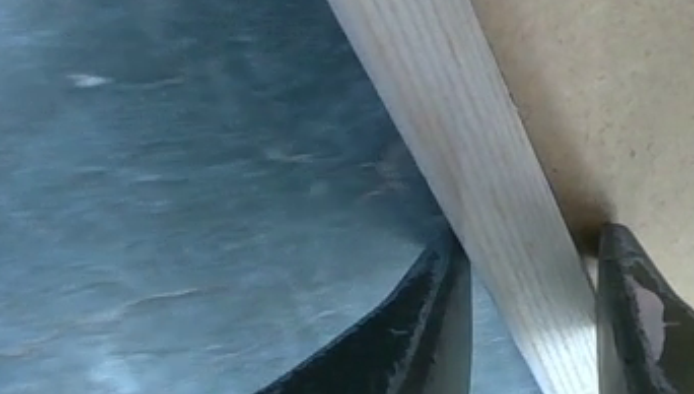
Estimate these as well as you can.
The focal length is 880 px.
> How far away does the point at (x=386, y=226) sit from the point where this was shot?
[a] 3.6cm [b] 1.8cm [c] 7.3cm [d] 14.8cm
d
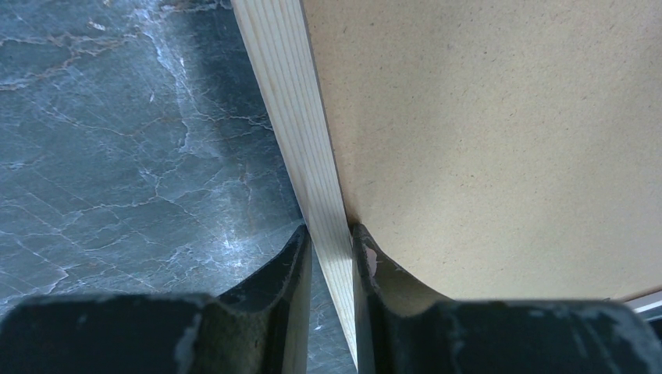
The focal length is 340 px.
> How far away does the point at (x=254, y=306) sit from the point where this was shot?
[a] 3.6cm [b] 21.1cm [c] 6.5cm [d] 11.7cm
c
